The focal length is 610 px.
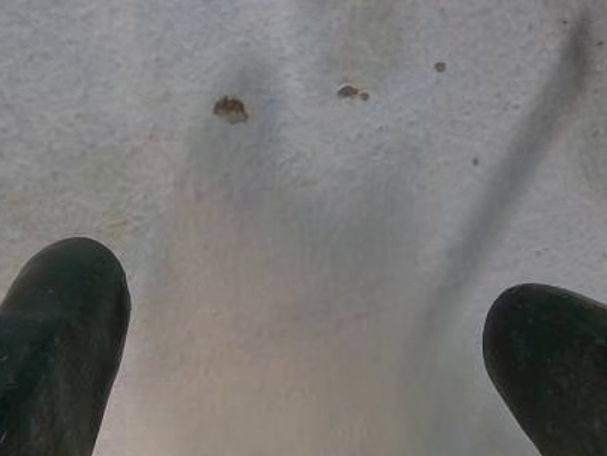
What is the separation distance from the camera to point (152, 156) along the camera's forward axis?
165 millimetres

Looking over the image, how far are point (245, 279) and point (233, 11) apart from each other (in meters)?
0.079

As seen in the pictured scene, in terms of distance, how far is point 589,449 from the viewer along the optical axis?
7.8 centimetres

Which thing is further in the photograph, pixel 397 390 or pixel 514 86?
pixel 397 390

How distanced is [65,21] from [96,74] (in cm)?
1.4

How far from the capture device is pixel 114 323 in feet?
0.304

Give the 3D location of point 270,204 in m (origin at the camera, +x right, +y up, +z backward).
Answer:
(-0.010, 0.007, -0.183)

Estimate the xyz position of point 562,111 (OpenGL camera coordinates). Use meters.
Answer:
(0.082, 0.037, -0.198)

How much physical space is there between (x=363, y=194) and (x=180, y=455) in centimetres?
11.3

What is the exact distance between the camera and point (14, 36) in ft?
0.469

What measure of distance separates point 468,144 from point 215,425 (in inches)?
5.03

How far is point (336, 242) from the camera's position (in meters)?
0.196

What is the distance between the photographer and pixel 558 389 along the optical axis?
8.5 centimetres

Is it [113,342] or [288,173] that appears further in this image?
[288,173]

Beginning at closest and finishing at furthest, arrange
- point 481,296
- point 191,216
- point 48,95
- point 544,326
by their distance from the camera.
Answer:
point 544,326, point 48,95, point 191,216, point 481,296

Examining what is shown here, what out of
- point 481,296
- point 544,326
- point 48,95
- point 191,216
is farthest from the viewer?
point 481,296

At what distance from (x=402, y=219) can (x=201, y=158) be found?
70 mm

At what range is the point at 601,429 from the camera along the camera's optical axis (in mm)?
76

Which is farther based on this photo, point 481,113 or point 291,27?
point 481,113

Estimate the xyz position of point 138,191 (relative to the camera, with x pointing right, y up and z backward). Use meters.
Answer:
(-0.046, 0.010, -0.168)

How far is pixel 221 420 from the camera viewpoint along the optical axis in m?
0.210

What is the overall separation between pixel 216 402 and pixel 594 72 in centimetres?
16.3

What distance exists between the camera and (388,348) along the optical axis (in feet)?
0.721
